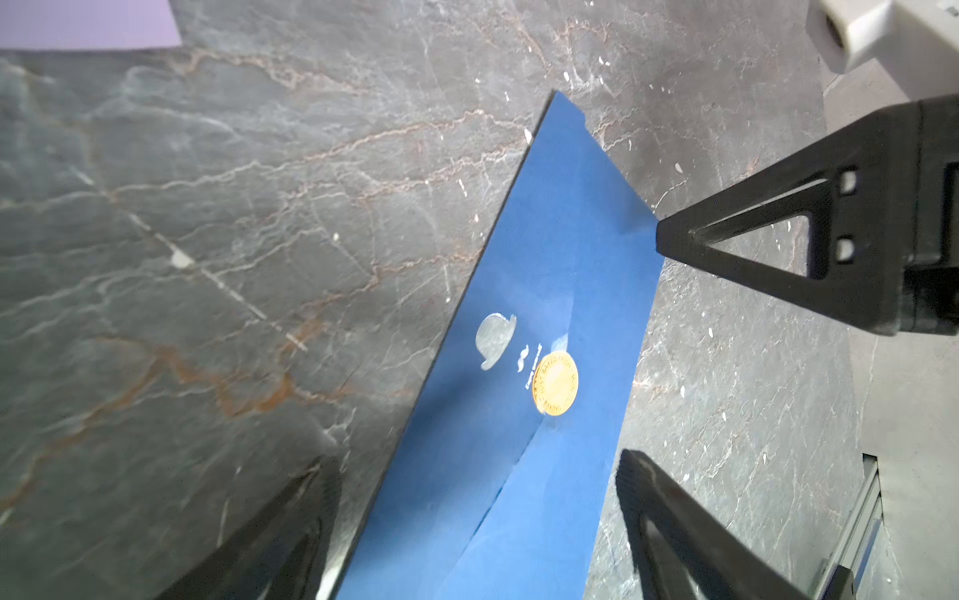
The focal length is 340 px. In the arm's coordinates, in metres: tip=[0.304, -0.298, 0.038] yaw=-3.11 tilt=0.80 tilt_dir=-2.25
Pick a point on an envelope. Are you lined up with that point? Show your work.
Envelope: pixel (484, 517)
Where the gripper would land if lowered vertically: (439, 450)
Offset right in the image ≈ 0.019 m
Offset up in the image ≈ -0.027 m
Image right, in the arm's axes = (cos(yaw), sin(yaw)) = (cos(-3.11), sin(-3.11)) = (-1.000, -0.032)
Image up, in the arm's axes = (-sin(yaw), cos(yaw)) = (0.032, -1.000)
Move = offset right * image right + offset up * image up = 0.019 * (-1.000, -0.032) + (-0.027) * (0.032, -1.000) = (-0.020, 0.026) m
Goal = tip + move = (0.304, -0.298) + (-0.020, 0.026) = (0.284, -0.272) m
Length of the move = sqrt((-0.020)^2 + 0.026^2) = 0.033 m
Lined up (within 0.02 m)? 0.033 >= 0.02, so no
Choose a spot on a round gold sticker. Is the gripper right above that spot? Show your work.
Round gold sticker: pixel (557, 373)
Where the gripper would land if lowered vertically: (439, 450)
Offset right in the image ≈ 0.057 m
Offset up in the image ≈ 0.020 m
Image right, in the arm's axes = (cos(yaw), sin(yaw)) = (cos(-3.11), sin(-3.11)) = (-1.000, -0.032)
Image up, in the arm's axes = (-sin(yaw), cos(yaw)) = (0.032, -1.000)
Move = offset right * image right + offset up * image up = 0.057 * (-1.000, -0.032) + 0.020 * (0.032, -1.000) = (-0.056, -0.022) m
Goal = tip + move = (0.304, -0.298) + (-0.056, -0.022) = (0.248, -0.320) m
Length of the move = sqrt((-0.056)^2 + (-0.022)^2) = 0.060 m
Lined up (within 0.02 m)? 0.060 >= 0.02, so no
